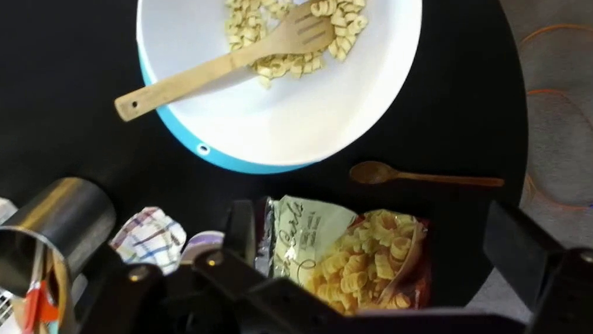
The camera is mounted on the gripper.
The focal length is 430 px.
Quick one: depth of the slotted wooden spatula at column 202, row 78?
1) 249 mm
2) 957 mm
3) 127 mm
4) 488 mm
4

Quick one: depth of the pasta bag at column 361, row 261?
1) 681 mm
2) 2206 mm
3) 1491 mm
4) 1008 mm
1

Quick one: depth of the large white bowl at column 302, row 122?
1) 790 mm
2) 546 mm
2

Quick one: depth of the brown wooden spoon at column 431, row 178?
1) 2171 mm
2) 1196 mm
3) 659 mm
3

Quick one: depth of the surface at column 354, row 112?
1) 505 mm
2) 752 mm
1

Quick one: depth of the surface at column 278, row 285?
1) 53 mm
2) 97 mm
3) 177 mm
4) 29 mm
2

